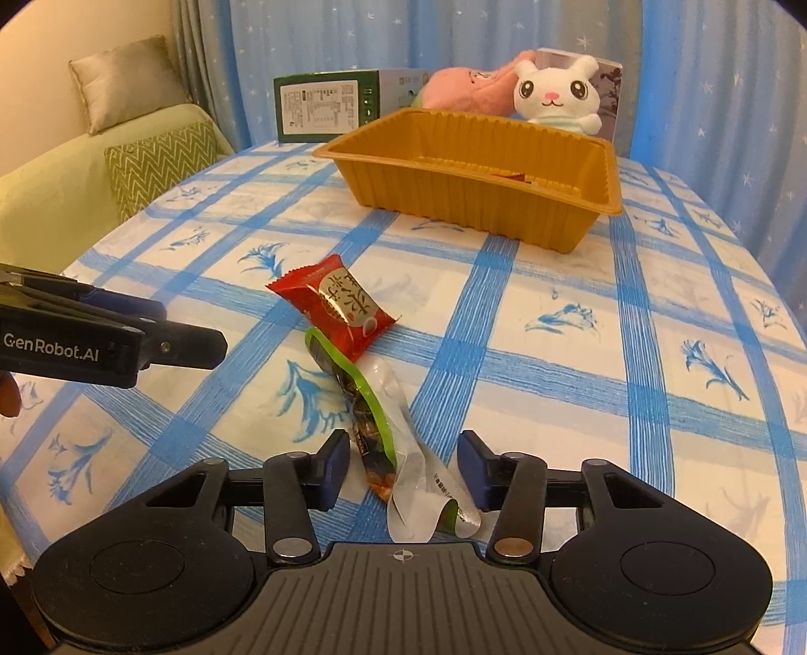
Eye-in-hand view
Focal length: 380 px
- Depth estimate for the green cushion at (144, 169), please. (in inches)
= 35
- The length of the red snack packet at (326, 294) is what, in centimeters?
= 6
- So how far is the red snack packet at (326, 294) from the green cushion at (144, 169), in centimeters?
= 116
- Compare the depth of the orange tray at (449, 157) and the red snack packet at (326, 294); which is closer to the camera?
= red snack packet
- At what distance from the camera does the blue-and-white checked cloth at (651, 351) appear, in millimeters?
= 212
